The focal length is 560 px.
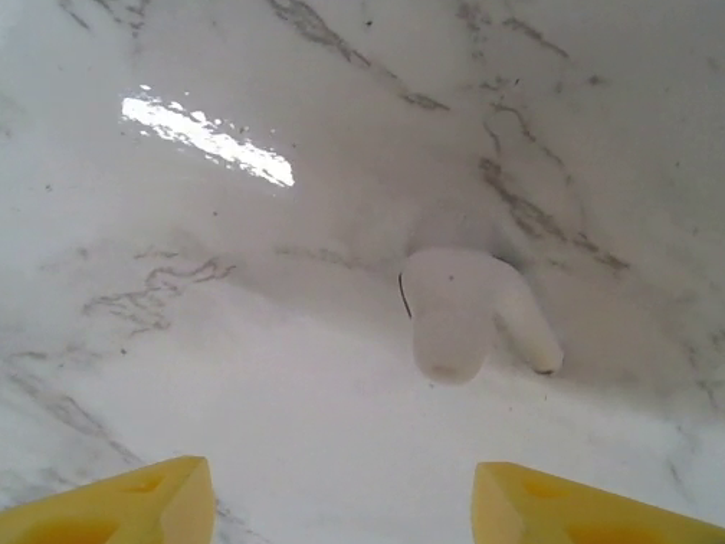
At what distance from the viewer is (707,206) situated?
0.084 meters

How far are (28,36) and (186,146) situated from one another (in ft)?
0.110

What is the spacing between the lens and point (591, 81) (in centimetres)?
7.9

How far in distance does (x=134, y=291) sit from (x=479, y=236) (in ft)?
0.245

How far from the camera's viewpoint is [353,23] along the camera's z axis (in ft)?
0.271

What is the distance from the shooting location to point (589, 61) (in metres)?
0.078

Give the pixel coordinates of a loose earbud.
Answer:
[462,314]

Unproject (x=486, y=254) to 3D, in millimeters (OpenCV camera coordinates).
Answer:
(21, -3, 97)

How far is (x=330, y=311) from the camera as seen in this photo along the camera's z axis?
0.365 feet

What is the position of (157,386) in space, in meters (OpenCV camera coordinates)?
(-0.050, 0.028, 0.135)

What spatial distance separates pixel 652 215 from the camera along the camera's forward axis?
8.7cm

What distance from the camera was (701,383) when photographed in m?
0.100

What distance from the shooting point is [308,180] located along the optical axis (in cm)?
9.7

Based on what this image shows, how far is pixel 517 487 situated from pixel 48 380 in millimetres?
123

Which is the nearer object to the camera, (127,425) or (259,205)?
(259,205)

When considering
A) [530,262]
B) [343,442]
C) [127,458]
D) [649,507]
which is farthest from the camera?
[127,458]

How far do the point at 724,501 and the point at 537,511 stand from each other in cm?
6.5

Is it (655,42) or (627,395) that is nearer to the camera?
(655,42)
